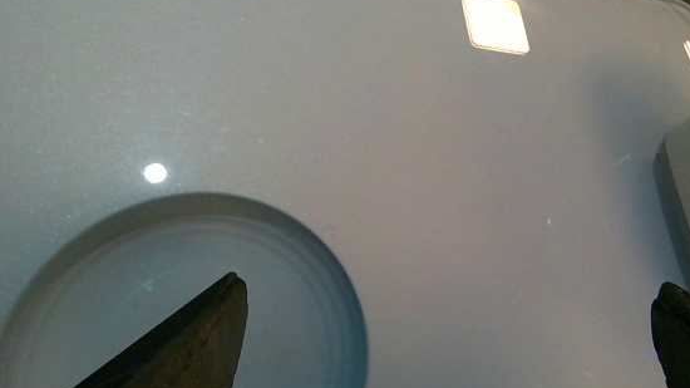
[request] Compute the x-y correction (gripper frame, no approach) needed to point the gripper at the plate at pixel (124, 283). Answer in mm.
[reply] Left 176 mm / down 130 mm
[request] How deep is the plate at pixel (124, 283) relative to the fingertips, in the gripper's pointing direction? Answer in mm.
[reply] Approximately 156 mm
